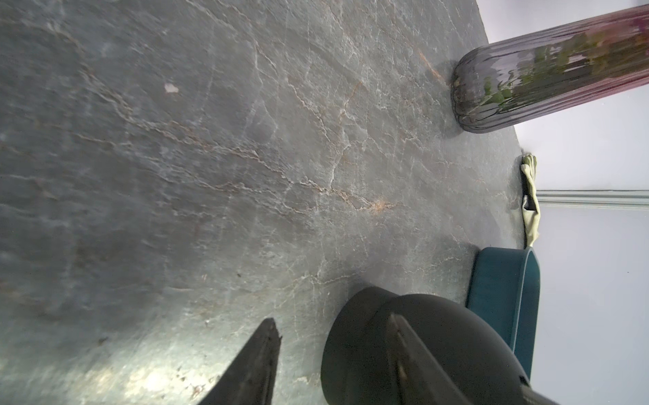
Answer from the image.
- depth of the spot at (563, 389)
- 55.3 cm
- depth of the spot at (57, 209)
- 9.0 cm
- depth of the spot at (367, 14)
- 19.4 cm
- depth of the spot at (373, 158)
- 20.7 cm
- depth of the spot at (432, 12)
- 26.2 cm
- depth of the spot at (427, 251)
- 27.4 cm
